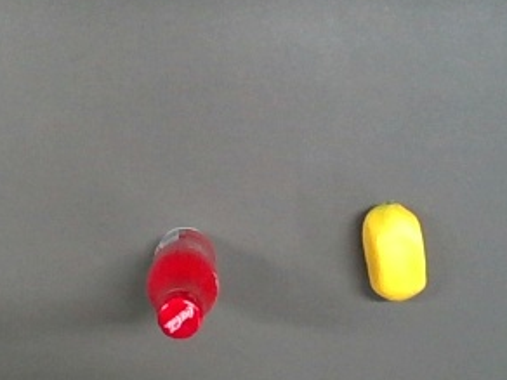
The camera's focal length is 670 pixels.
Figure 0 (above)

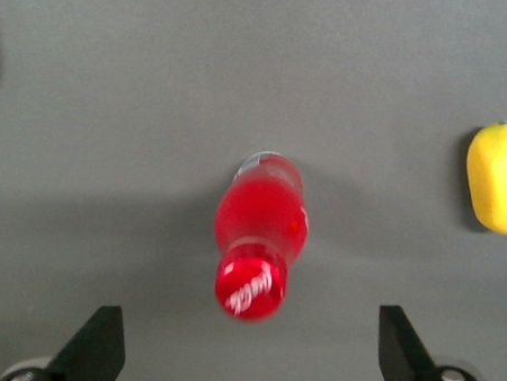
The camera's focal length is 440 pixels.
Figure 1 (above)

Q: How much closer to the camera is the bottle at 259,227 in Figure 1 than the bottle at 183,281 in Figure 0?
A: 9.2 in
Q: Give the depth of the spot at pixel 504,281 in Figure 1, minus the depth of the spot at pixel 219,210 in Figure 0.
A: -9.1 in
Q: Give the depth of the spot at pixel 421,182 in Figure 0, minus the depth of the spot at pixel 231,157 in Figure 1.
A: 10.1 in
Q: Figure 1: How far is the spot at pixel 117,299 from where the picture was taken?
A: 14.8 in
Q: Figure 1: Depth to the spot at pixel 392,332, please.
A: 4.7 in
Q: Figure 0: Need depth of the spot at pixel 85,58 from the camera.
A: 22.1 in
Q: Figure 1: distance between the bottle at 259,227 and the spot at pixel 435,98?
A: 8.1 in
